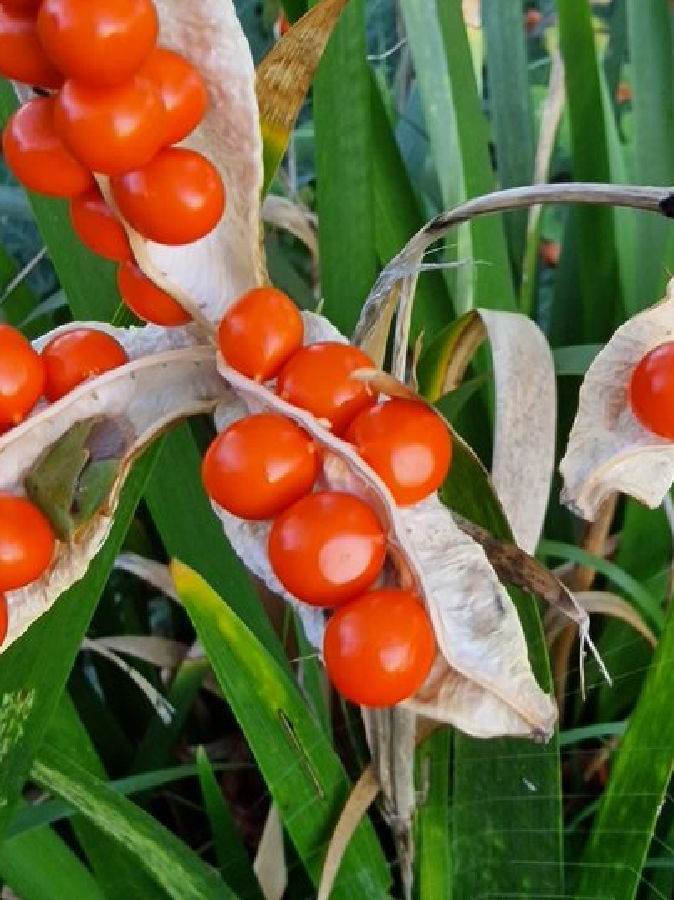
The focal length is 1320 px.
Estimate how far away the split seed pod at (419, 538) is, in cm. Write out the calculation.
Edges: (241, 298), (537, 736)
Real size: about 5.1 cm
Apparent size = sqrt((537 - 241)^2 + (736 - 298)^2) = 529 px
Depth = focal length * real size / apparent size = 1320 * 5.1 / 529 = 12.7 cm
